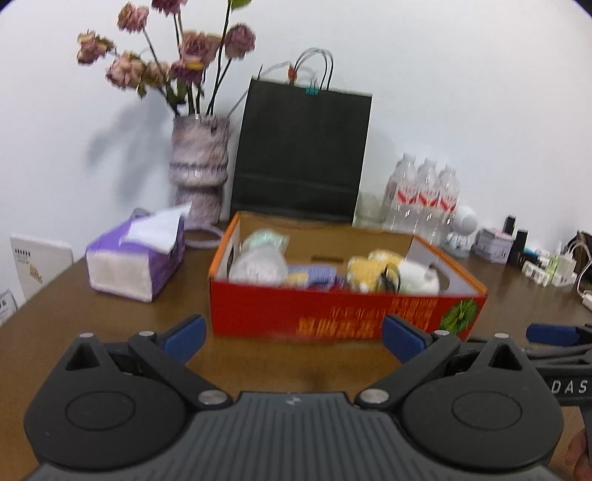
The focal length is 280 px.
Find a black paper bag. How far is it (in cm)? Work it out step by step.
Pixel: (300, 144)
Opposite edges: (238, 145), (362, 163)
Apparent size = √((362 − 238)² + (163 − 145)²) = 125 px
True size ≈ 24.6 cm
Distance from the camera = focal length × true size / apparent size = 280 × 24.6 / 125 = 55.1 cm
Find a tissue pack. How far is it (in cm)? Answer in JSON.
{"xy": [128, 269], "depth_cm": 28.3}
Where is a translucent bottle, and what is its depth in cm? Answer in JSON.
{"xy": [402, 219], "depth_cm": 64.4}
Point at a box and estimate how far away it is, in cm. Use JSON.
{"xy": [247, 311], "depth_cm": 25.5}
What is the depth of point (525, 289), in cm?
49.1
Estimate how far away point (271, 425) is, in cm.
5.0
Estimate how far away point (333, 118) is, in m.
0.50
